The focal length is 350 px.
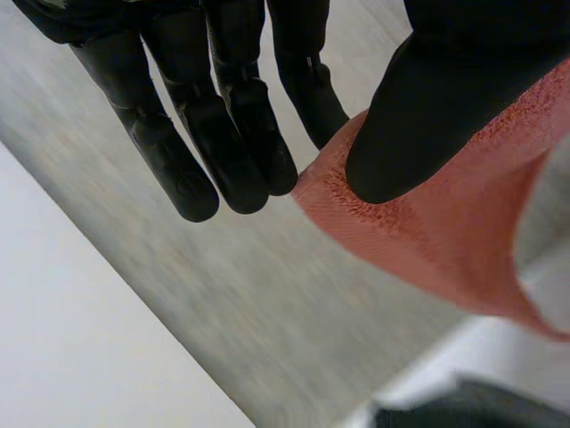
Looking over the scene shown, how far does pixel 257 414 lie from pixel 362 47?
591mm

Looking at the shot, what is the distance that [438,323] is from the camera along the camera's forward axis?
0.534 meters

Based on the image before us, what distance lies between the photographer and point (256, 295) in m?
0.555

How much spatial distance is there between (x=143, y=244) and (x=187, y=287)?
9.7cm

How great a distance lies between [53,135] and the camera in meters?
0.548

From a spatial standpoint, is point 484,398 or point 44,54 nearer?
point 484,398

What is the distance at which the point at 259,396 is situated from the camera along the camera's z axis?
566 mm

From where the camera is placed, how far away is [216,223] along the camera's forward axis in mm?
548

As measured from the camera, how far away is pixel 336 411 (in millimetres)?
556

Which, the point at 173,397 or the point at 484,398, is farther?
the point at 173,397

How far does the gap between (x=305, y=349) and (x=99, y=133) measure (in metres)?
0.471

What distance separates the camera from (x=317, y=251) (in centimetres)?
54.4

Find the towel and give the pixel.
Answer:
(445, 232)

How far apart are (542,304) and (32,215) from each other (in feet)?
2.530

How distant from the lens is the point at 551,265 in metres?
0.508

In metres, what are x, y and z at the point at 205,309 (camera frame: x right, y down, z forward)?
(-0.130, 0.149, 0.562)

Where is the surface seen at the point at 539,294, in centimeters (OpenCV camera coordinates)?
(36.5, 11.2, 49.9)
